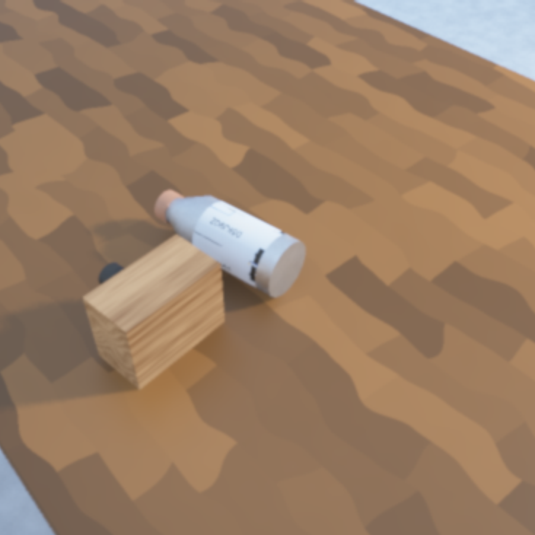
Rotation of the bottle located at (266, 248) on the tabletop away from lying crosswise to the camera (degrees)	37
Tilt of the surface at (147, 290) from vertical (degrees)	90
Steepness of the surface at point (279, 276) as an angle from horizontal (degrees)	89
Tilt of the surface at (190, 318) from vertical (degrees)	0
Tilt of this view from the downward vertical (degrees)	45
